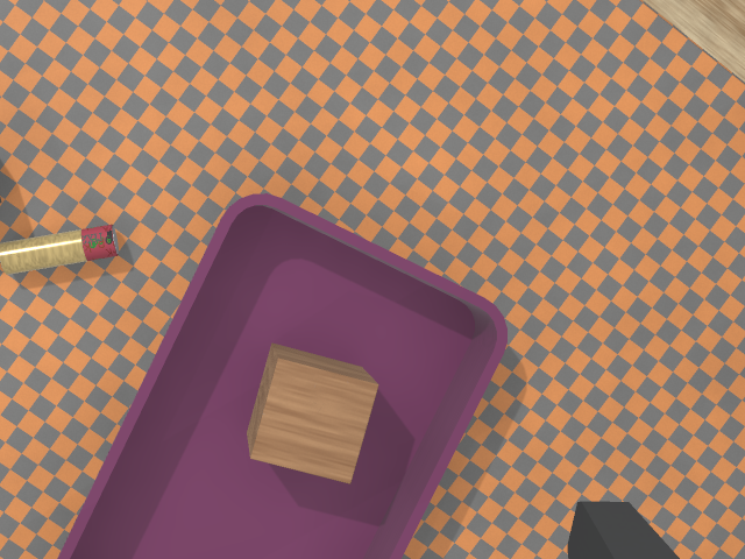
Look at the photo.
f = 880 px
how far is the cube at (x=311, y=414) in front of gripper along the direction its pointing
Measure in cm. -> 20.0 cm
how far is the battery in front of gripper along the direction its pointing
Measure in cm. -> 25.0 cm
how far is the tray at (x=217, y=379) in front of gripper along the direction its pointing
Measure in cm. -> 24.0 cm
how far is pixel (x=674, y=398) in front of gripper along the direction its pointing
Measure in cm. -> 25.0 cm
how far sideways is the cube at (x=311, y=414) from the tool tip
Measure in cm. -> Right by 2.6 cm
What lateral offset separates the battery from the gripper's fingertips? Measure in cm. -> Left by 8.3 cm
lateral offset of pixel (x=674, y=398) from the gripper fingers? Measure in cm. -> Right by 20.2 cm
